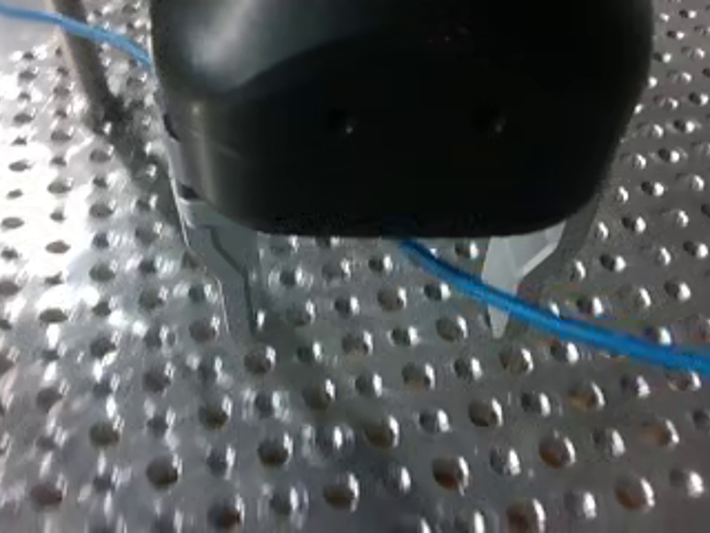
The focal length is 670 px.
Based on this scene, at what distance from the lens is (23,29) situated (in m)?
0.293

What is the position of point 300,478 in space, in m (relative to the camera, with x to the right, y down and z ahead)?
(-0.014, 0.054, 0.168)

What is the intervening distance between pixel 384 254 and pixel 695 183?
0.374 feet

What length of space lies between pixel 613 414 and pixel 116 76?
22.1 centimetres

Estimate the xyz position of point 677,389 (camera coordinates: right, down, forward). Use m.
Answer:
(0.088, 0.034, 0.188)

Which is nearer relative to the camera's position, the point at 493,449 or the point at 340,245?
the point at 493,449

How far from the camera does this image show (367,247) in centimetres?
21.7

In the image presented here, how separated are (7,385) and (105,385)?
2.7 centimetres

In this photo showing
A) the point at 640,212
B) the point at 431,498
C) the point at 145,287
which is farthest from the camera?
the point at 640,212

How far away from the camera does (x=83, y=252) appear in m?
0.214

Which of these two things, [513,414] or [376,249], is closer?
[513,414]

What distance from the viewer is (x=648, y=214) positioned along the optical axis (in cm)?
22.9

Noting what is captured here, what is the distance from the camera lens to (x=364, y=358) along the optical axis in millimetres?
191

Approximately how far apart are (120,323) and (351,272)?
71 mm

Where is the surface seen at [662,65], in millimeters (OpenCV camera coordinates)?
(124, -81, 283)

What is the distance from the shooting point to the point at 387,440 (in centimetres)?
17.6

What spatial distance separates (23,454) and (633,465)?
15.6cm

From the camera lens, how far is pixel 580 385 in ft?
0.615

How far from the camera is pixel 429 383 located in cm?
18.6

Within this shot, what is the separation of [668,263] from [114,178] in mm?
186

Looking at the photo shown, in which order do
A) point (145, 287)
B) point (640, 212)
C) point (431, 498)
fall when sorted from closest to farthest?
point (431, 498) < point (145, 287) < point (640, 212)

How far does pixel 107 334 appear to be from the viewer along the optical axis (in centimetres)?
19.4

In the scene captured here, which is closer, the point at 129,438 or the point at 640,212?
the point at 129,438
